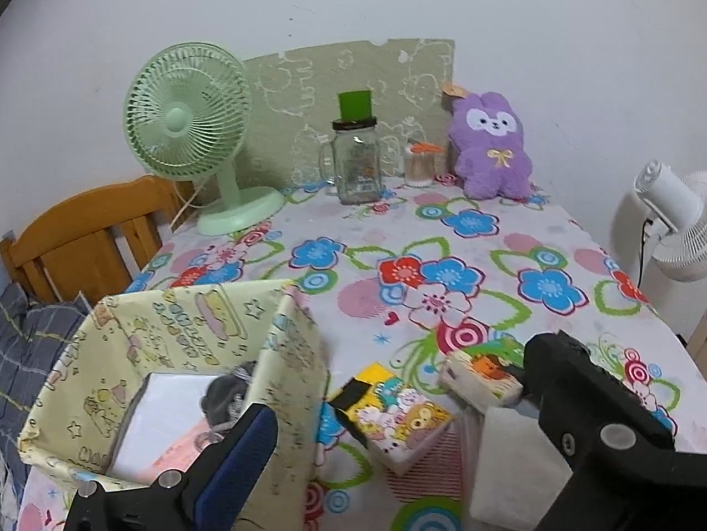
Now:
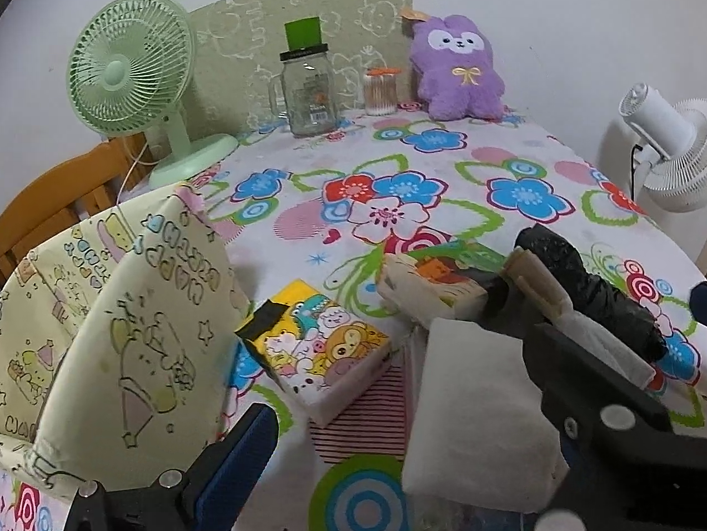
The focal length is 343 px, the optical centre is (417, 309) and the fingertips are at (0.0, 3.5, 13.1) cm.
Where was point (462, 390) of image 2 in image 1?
[509, 454]
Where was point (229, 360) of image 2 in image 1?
[317, 421]
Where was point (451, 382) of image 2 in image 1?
[501, 449]
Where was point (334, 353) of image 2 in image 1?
[412, 425]
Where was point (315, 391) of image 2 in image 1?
[401, 452]
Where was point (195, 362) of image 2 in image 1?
[304, 427]
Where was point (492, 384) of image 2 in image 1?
[530, 451]
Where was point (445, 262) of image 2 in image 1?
[491, 359]
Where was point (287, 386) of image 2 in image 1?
[376, 447]
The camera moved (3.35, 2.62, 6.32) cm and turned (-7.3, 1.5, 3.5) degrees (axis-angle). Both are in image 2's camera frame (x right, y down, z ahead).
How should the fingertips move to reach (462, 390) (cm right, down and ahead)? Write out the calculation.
Same point in image 1: (509, 454)
Lens distortion: too large to triangulate
Depth ~ 11.9 cm
Right of the camera = (x - centre x) * depth / focal length = (462 - 417) * 11.9 / 343 = 1.6 cm
Down from the camera = (y - centre y) * depth / focal length = (390 - 309) * 11.9 / 343 = 2.8 cm
From the fingertips = (right, down, depth) - fingertips = (1.6, 2.8, 11.9) - (0.0, 3.5, 13.1) = (1.6, -0.7, -1.2) cm
Between the fingers? yes
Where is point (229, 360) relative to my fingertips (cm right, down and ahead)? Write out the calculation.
Same point in image 1: (317, 421)
Lens distortion: too large to triangulate
Depth ~ 17.0 cm
Right of the camera ~ -10.5 cm
Down from the camera ~ 2.9 cm
From the fingertips = (right, down, depth) - fingertips = (-10.5, 2.9, 17.0) - (0.0, 3.5, 13.1) = (-10.5, -0.6, 3.9) cm
Between the fingers? no
